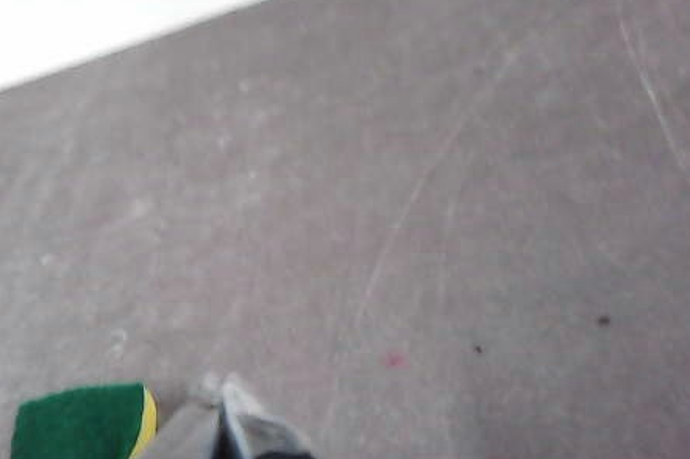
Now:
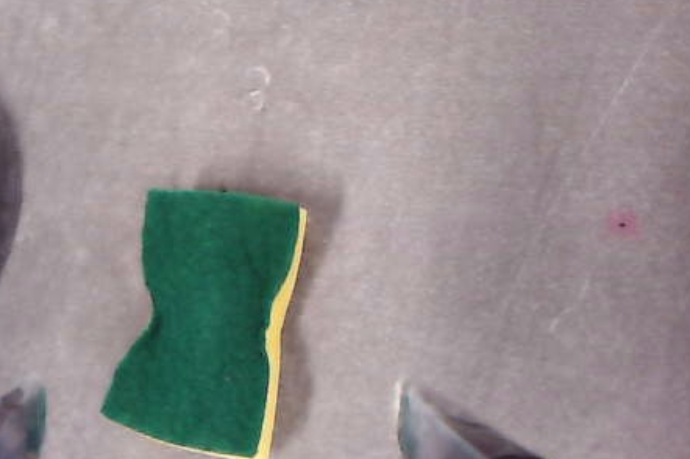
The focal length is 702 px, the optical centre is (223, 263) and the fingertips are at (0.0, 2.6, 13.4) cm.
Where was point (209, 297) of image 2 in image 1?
out of view
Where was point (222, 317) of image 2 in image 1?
out of view
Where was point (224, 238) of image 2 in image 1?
[80, 417]
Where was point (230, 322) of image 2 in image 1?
out of view
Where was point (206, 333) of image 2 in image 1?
out of view
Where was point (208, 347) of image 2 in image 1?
out of view
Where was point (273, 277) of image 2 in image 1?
[125, 439]
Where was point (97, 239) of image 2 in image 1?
out of view
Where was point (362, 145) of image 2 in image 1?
[199, 360]
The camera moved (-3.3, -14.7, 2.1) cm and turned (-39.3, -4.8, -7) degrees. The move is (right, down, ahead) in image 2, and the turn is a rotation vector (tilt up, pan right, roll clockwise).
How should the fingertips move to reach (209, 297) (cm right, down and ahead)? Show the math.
Match in image 1: out of view, so can't triangulate
Estimated depth ≈ 27.1 cm
Right of the camera = (x - centre x) · depth / focal length = (209 - 223) · 27.1 / 702 = -0.5 cm
Down from the camera = (y - centre y) · depth / focal length = (297 - 263) · 27.1 / 702 = 1.3 cm
From the fingertips = (right, down, depth) - fingertips = (-0.5, 1.3, 27.1) - (0.0, 2.6, 13.4) = (-0.5, -1.3, 13.7) cm
Between the fingers? no
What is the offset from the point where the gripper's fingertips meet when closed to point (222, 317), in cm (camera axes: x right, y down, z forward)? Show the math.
Match in image 1: out of view, so can't triangulate
Estimated depth ≈ 26.9 cm
Right of the camera = (x - centre x) · depth / focal length = (222 - 223) · 26.9 / 702 = 0.0 cm
Down from the camera = (y - centre y) · depth / focal length = (317 - 263) · 26.9 / 702 = 2.1 cm
From the fingertips = (right, down, depth) - fingertips = (0.0, 2.1, 26.9) - (0.0, 2.6, 13.4) = (0.0, -0.5, 13.5) cm
Between the fingers? no
